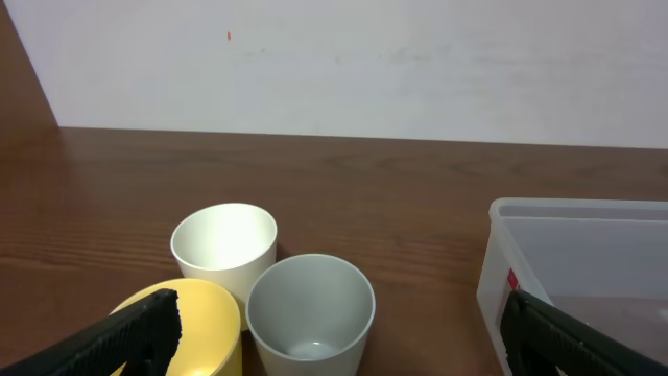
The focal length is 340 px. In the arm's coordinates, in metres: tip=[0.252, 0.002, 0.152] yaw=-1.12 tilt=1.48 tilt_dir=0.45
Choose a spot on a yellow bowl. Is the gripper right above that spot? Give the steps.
Yellow bowl: at (207, 355)
Spot straight below the gripper: below the image
Error right in the image ≈ -0.084 m
Error up in the image ≈ 0.074 m
Image right, in the arm's axes = (cos(yaw), sin(yaw)) = (cos(-1.12), sin(-1.12)) = (0.436, -0.900)
Image up, in the arm's axes = (-sin(yaw), cos(yaw)) = (0.900, 0.436)
Move = error right × image right + error up × image up = -0.084 × (0.436, -0.900) + 0.074 × (0.900, 0.436) = (0.030, 0.108) m
Goal = tip + move = (0.252, 0.002) + (0.030, 0.108) = (0.282, 0.110) m
Distance to move = √(0.030² + 0.108²) = 0.112 m
Lined up (within 0.02 m)? 0.112 ≥ 0.02, so no
